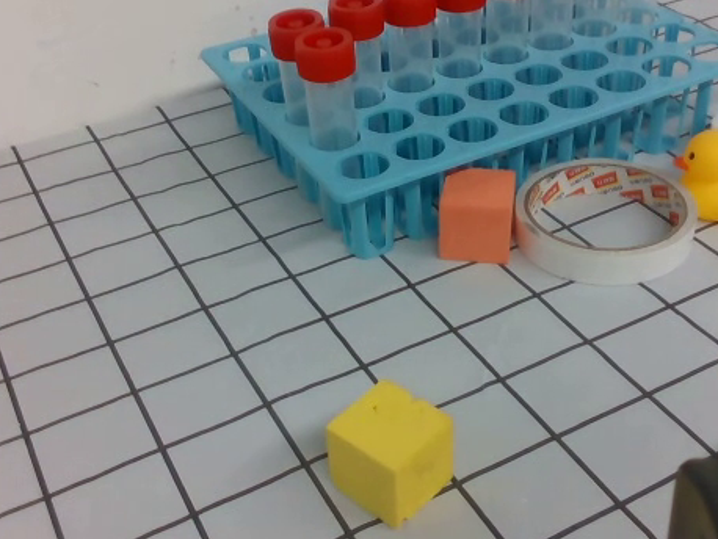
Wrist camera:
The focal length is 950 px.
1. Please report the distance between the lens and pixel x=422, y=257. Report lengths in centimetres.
50.1
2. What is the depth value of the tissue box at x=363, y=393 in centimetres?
Can't see any tissue box
